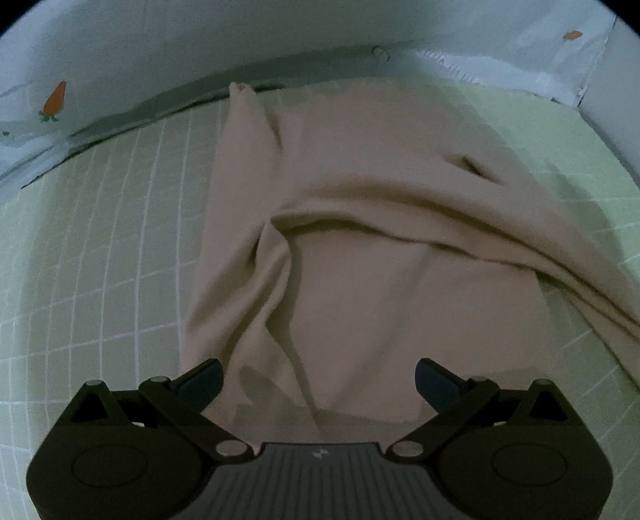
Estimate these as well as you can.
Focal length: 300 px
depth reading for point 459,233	0.216 metres
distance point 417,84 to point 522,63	0.233 metres
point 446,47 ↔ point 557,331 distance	0.402 metres
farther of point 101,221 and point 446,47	point 446,47
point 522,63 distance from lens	0.325 metres
